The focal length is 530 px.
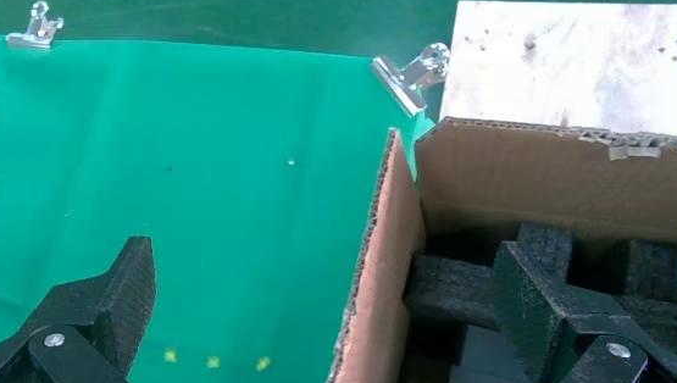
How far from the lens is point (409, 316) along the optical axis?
48.6cm

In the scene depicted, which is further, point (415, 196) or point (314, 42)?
point (314, 42)

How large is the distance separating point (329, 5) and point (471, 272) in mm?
330

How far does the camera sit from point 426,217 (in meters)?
0.488

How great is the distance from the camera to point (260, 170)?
0.555 meters

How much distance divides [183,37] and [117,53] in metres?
0.086

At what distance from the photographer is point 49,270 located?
22.95 inches

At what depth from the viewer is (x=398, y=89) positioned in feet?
1.772

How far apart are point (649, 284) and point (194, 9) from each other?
538 millimetres

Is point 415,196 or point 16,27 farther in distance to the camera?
point 16,27

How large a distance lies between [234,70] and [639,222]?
41.1 centimetres

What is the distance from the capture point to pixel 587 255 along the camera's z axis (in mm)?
458

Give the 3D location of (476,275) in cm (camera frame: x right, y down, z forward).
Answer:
(11.0, 6.8, 43.6)

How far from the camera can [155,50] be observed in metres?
0.617

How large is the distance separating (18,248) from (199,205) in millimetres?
242

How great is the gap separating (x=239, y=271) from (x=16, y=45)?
1.443ft

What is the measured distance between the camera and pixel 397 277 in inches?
15.83

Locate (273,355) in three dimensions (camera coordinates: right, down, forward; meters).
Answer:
(-0.063, 0.160, 0.505)

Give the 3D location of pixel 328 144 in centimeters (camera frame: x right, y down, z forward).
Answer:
(-1.1, -4.7, 54.5)

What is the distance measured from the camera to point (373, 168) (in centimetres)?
52.9
